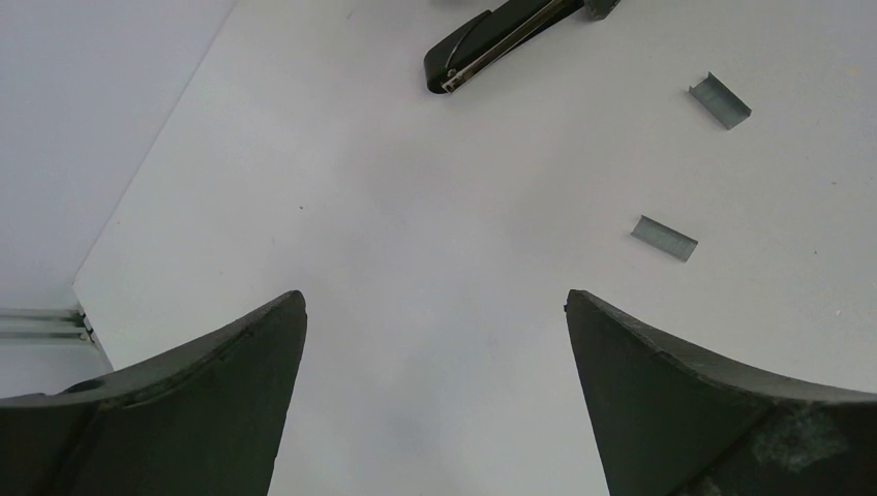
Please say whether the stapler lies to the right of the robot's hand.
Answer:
Yes
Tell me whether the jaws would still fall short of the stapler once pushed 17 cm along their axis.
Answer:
Yes
